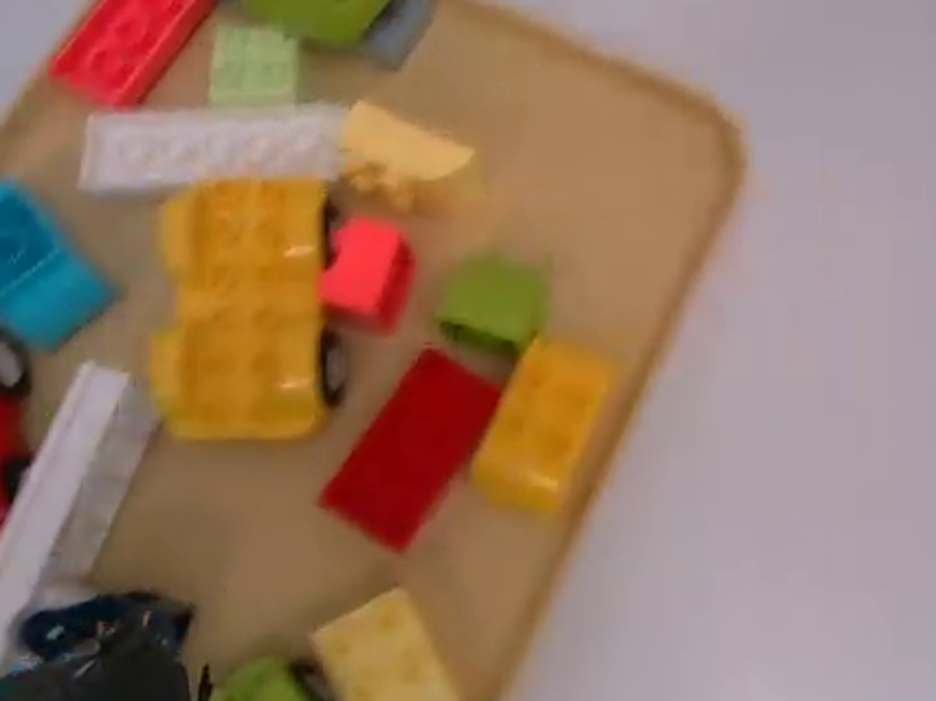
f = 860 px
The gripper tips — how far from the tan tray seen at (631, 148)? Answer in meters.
Roughly 0.274 metres.
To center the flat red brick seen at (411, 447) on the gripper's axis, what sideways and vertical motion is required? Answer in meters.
0.063 metres left; 0.085 metres down.
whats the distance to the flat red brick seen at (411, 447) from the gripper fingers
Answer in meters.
Roughly 0.208 metres.
